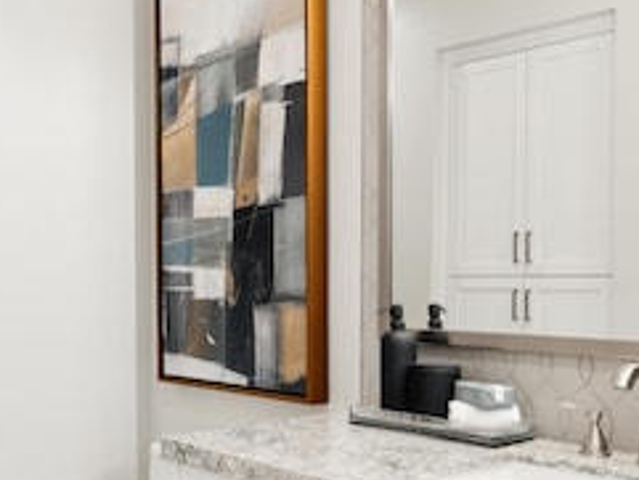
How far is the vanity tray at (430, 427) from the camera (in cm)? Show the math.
Edges: (348, 419), (532, 439)
Real size ≈ 35.5 cm
Size in the image = sqrt((532 - 348)^2 + (439 - 419)^2) = 185 px
Focal length ≈ 850 px
Depth = focal length * real size / size in the image = 850 * 35.5 / 185 = 163.1 cm
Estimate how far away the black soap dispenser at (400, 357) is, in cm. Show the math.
Edges: (398, 304), (398, 411)
Real size ≈ 22.8 cm
Size in the image = 411 - 304 = 107 px
Depth = focal length * real size / size in the image = 850 * 22.8 / 107 = 181.1 cm
